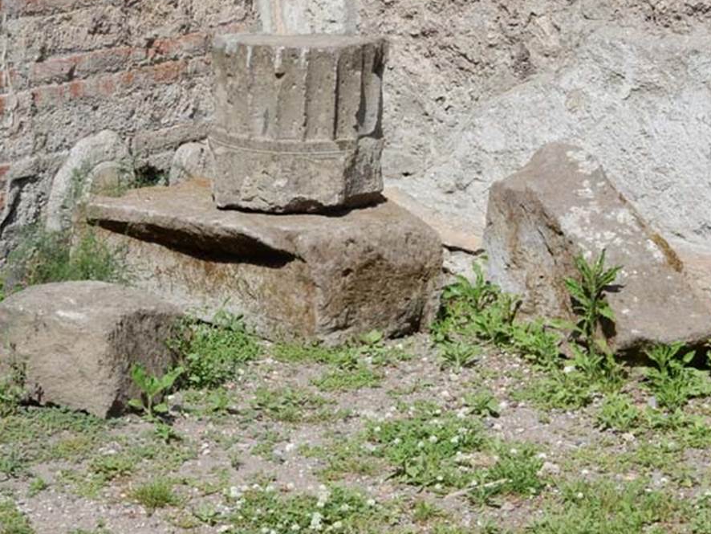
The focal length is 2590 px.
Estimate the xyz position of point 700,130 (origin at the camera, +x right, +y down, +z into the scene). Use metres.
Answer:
(1.31, -0.52, 9.83)

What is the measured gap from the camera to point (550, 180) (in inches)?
387

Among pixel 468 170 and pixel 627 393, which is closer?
pixel 627 393

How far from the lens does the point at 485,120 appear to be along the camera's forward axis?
10934 mm

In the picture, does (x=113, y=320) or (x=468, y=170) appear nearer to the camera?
(x=113, y=320)

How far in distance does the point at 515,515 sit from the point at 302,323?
2.34m

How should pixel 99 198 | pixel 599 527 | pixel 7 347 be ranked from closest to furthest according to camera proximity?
pixel 599 527 → pixel 7 347 → pixel 99 198

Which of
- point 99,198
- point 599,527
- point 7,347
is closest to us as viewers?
point 599,527

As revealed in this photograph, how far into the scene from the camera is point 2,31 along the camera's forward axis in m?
10.3

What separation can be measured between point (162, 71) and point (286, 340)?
2.01 meters

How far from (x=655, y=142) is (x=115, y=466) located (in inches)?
117

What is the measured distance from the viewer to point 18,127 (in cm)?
1053

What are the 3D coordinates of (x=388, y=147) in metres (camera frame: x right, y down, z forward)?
(0.15, -0.53, 11.55)

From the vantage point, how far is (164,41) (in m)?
11.4

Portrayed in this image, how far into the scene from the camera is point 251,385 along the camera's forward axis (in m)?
9.30

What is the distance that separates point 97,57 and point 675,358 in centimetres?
303

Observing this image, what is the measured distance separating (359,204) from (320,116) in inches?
19.9

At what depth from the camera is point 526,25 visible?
1064cm

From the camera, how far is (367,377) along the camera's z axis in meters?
9.40

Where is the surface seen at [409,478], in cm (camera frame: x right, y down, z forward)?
(17, 65, 797)

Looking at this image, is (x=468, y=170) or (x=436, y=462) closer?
(x=436, y=462)

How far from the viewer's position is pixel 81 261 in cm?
1028

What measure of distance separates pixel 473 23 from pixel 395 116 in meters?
0.74
